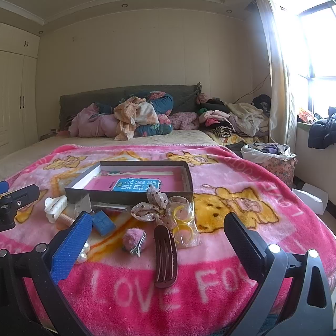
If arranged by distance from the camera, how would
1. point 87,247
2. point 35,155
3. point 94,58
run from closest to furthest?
point 87,247 < point 35,155 < point 94,58

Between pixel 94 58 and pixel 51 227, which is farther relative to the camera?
pixel 94 58

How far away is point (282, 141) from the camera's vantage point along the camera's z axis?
1.44m

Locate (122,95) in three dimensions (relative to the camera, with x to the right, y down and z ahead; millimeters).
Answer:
(-626, -1012, 2059)

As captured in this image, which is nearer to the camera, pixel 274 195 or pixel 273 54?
pixel 274 195

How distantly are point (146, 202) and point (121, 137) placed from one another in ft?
3.42

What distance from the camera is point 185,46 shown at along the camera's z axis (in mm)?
2018

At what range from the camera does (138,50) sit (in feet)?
6.61

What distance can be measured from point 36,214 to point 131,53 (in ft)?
8.50

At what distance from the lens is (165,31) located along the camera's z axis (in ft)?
6.27

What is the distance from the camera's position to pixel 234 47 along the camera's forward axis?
6.557 feet

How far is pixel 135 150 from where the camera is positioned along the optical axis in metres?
0.81

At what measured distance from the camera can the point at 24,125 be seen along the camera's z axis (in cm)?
190.9

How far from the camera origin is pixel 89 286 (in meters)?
0.16

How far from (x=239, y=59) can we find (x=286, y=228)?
2815 millimetres

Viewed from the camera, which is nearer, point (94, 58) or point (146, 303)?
point (146, 303)

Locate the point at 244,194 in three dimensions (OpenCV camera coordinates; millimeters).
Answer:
(206, 70, 397)

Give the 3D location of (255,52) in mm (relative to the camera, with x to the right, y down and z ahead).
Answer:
(1370, -1743, 1711)

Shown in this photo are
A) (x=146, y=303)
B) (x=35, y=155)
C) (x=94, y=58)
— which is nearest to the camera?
(x=146, y=303)

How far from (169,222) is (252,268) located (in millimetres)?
215

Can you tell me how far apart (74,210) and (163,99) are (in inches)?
57.14

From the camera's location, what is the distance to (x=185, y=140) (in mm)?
1159

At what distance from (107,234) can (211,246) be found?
0.18m
